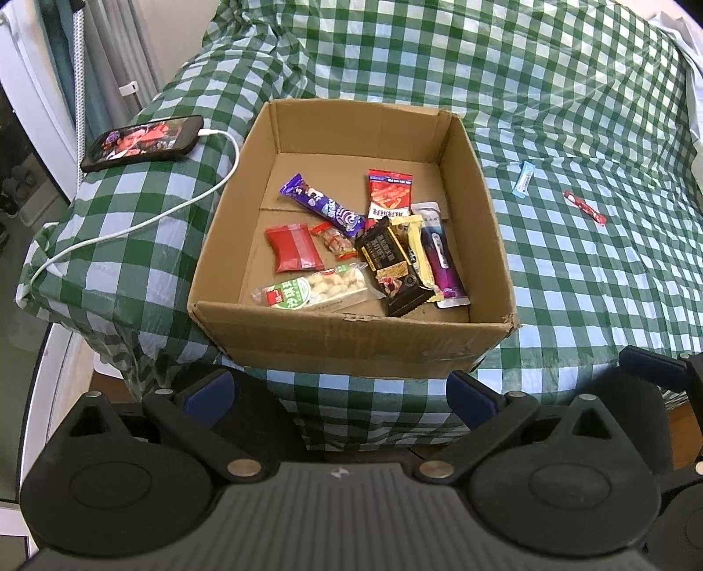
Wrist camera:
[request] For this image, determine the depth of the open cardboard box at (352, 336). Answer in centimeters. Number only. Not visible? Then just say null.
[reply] 27.2
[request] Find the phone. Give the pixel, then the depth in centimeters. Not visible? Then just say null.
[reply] (142, 142), 30.3 centimetres
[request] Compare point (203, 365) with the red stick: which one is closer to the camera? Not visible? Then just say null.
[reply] point (203, 365)
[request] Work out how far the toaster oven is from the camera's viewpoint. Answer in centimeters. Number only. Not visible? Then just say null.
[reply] null
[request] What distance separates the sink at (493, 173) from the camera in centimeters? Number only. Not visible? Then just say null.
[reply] null
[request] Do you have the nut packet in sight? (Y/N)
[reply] Y
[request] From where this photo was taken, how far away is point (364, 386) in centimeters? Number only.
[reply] 35.4
